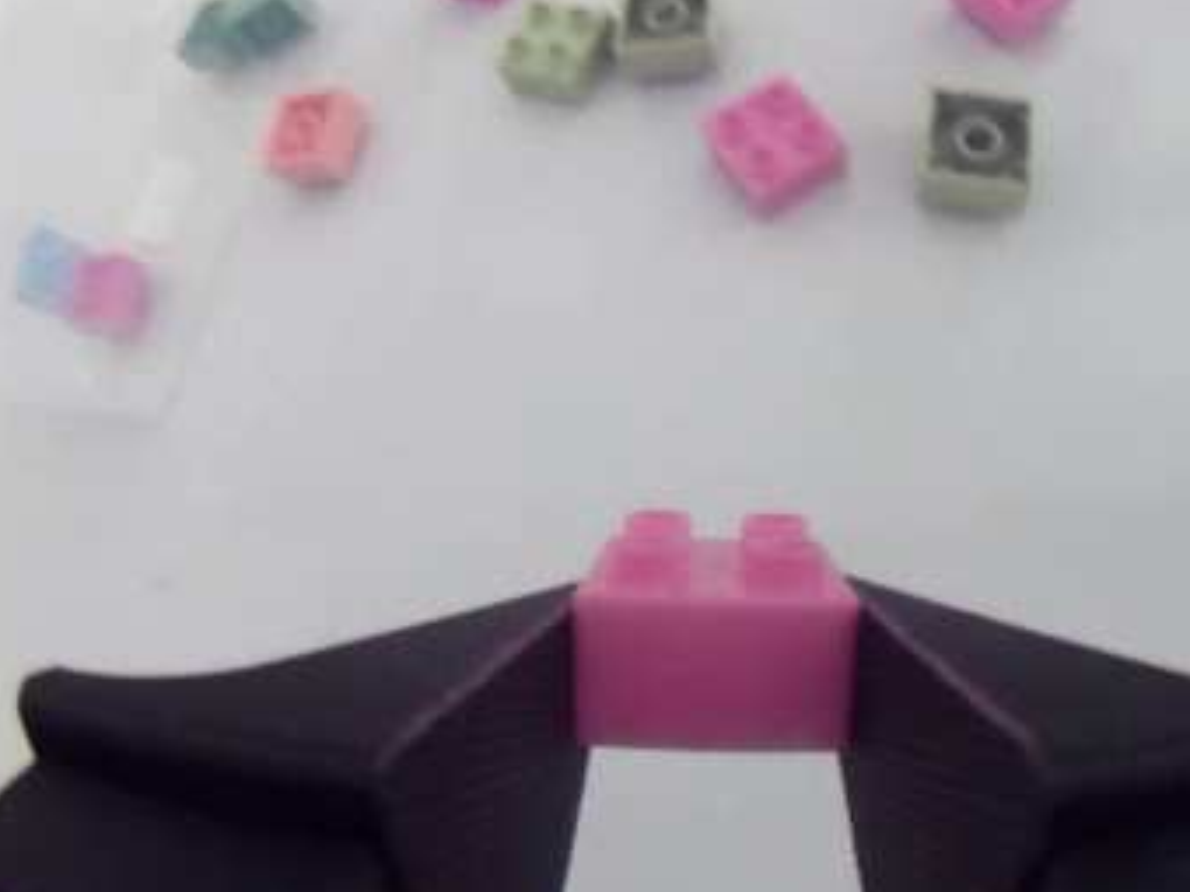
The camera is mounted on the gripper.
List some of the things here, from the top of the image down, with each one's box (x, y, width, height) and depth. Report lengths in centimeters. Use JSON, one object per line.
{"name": "teal toy brick", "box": [497, 0, 115, 105], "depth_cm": 24.3}
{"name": "teal toy brick", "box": [920, 87, 112, 126], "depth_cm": 21.6}
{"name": "light blue toy brick", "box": [14, 227, 74, 88], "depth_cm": 19.2}

